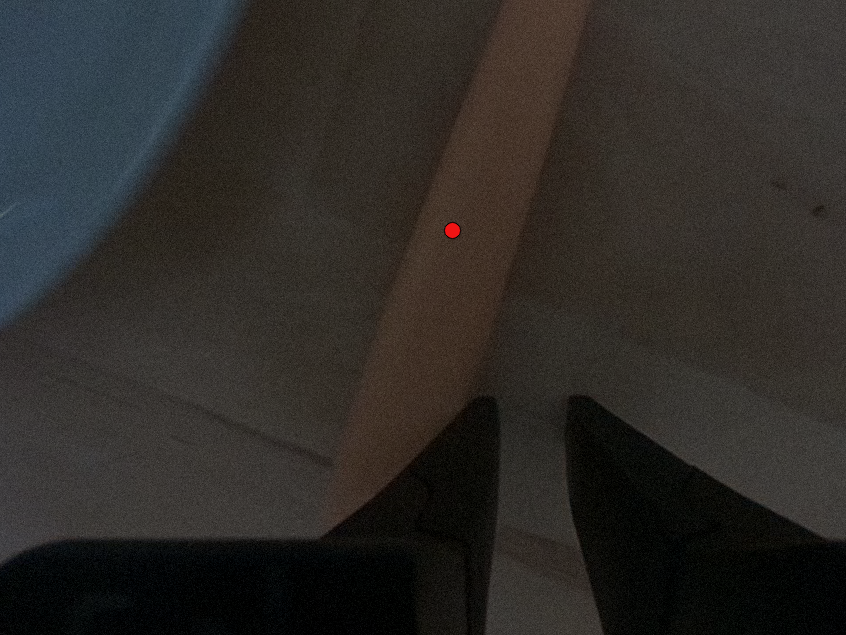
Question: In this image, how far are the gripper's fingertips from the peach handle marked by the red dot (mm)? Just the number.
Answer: 41

